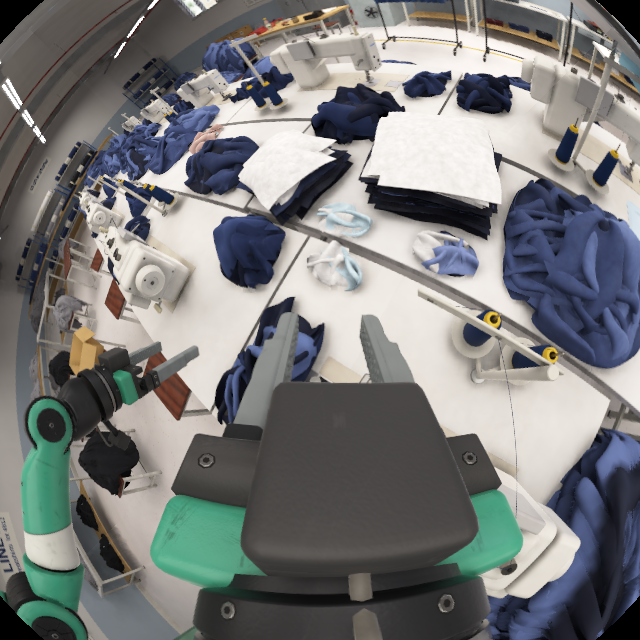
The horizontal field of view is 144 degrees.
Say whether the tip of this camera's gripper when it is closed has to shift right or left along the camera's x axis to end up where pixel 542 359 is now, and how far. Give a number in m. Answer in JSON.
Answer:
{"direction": "right", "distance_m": 0.193}

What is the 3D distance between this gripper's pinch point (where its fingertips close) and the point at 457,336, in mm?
355

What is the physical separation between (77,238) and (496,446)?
8.883 metres

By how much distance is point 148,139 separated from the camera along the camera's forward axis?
1.275 metres

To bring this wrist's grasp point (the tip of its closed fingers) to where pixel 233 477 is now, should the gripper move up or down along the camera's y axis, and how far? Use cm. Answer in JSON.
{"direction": "down", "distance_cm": 3.3}

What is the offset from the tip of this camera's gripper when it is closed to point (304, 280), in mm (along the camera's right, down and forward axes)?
(-43, -98, 435)

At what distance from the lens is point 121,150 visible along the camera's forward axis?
1.429 meters

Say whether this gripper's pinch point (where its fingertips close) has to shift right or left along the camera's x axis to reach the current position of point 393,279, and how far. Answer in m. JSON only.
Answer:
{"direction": "right", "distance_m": 0.151}

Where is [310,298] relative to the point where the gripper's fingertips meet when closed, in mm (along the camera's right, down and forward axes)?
(-28, -53, 419)

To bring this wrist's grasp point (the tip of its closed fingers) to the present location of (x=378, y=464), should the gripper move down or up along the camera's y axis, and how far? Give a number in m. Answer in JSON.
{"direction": "down", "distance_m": 0.017}

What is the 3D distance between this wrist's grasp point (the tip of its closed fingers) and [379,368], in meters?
0.064

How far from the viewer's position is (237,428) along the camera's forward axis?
0.072 m

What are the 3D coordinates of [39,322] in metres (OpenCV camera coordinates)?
(-4.728, 0.042, 2.397)

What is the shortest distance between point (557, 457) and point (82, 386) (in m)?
0.798

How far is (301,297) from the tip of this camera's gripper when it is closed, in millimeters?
435

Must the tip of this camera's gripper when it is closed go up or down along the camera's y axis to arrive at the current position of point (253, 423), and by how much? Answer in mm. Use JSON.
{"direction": "down", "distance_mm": 31}

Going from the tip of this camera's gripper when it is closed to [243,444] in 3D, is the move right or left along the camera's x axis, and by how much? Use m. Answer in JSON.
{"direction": "left", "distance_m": 0.026}

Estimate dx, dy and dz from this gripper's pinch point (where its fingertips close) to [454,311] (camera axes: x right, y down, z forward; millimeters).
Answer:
(116, -11, 41)

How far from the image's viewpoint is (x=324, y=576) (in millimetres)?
24

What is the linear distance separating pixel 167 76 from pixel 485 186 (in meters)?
12.562
